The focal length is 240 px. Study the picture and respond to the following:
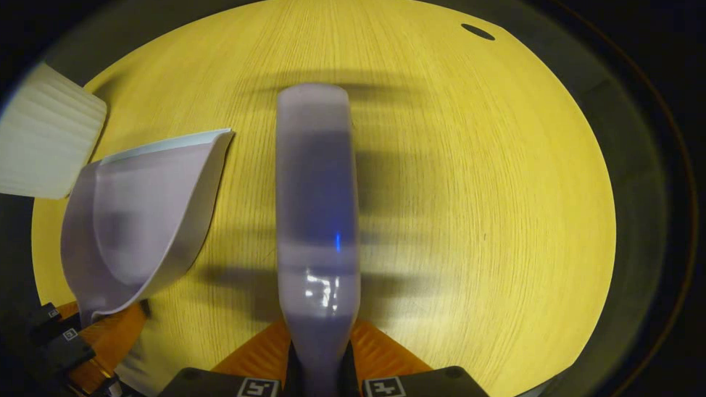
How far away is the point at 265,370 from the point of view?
0.064 metres

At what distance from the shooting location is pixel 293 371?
6.7 centimetres

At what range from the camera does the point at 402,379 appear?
60 mm

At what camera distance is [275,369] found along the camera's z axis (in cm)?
6.6

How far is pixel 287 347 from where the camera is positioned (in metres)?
0.083

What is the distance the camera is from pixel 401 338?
12.7 centimetres

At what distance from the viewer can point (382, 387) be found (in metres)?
0.055

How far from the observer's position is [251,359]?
0.230ft

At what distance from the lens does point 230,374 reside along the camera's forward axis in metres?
0.057
